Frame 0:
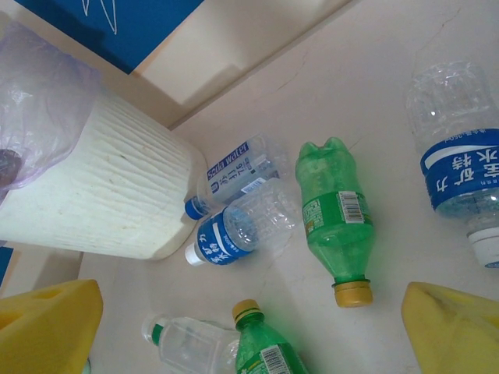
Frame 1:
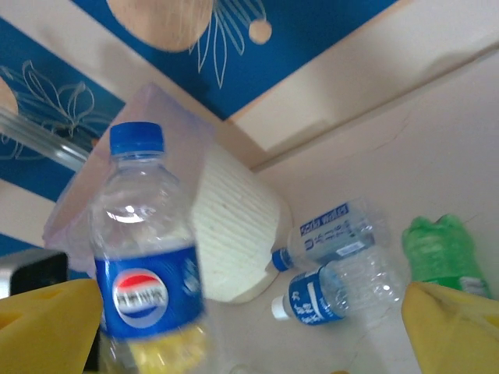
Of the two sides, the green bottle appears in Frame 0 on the right.
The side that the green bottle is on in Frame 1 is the right.
